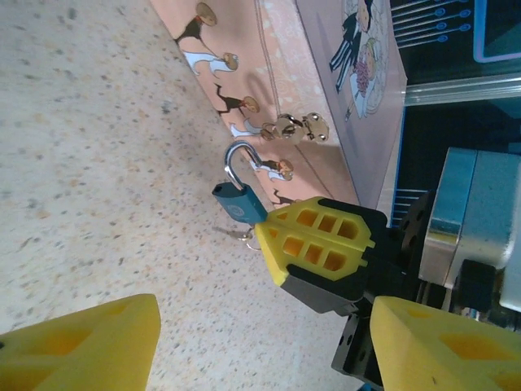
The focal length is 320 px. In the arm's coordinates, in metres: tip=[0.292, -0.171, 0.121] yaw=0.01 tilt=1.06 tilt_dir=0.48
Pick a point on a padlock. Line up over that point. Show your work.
Padlock: pixel (239, 204)
Going straight down, the gripper lands at: (74, 256)
Offset right in the image ≈ 0.060 m
Offset up in the image ≈ 0.024 m
Image right, in the arm's axes = (cos(yaw), sin(yaw)) = (cos(0.01), sin(0.01)) = (1.000, 0.010)
Image up, in the arm's axes = (-sin(yaw), cos(yaw)) = (-0.010, 1.000)
Move = offset right * image right + offset up * image up = 0.060 * (1.000, 0.010) + 0.024 * (-0.010, 1.000) = (0.060, 0.025) m
Target = tip + move = (0.292, -0.171) + (0.060, 0.025) = (0.352, -0.146) m
Length of the move = sqrt(0.060^2 + 0.025^2) = 0.065 m
Already lined up (within 0.02 m)? 0.065 >= 0.02, so no
